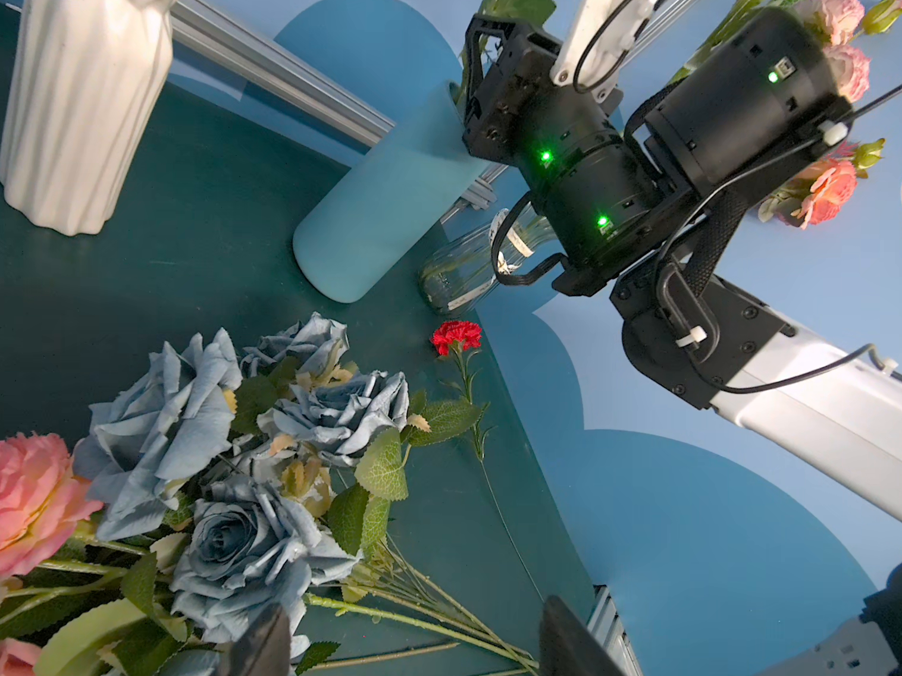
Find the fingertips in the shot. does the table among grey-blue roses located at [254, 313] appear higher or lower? Higher
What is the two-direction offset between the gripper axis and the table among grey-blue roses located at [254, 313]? 14.2 centimetres to the left / 2.5 centimetres down
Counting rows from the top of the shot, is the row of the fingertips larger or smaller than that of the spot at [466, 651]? Smaller
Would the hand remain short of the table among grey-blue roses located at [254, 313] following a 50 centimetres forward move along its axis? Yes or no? No
